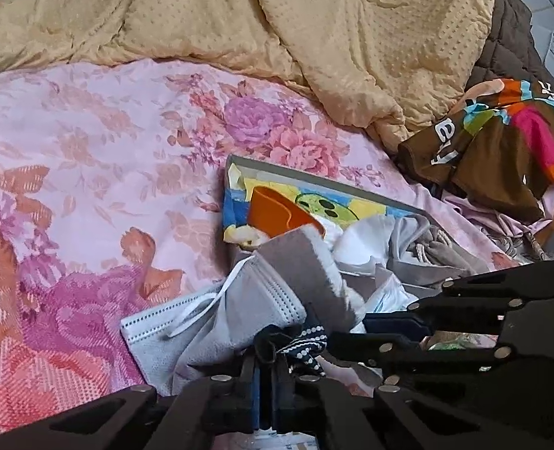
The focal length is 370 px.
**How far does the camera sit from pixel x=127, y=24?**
around 578 mm

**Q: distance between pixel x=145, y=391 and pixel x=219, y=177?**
around 418 mm

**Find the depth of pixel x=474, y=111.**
around 726 mm

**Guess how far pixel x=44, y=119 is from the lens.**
around 268 mm

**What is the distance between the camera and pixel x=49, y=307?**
around 141 mm

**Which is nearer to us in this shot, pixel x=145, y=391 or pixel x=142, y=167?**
pixel x=145, y=391

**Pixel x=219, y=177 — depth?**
around 488 mm

